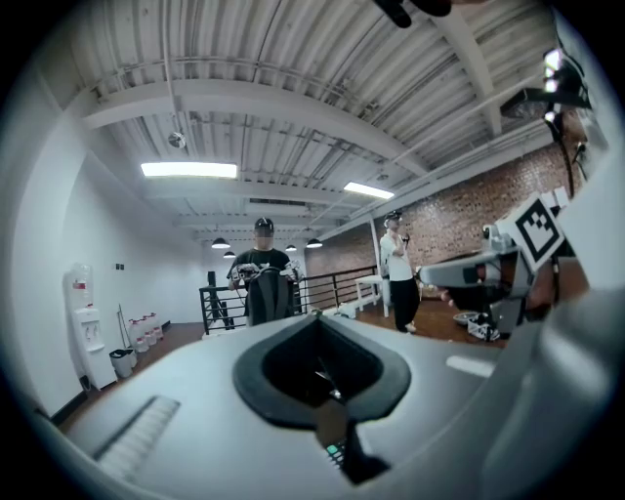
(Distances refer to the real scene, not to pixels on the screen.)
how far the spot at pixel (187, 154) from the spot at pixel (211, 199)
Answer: 181 cm.
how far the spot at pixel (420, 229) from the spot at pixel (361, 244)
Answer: 179 cm.
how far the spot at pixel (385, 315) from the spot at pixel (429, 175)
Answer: 275 cm.
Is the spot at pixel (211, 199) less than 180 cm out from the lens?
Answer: Nope.
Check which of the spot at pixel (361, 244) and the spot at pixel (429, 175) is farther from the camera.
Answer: The spot at pixel (361, 244).
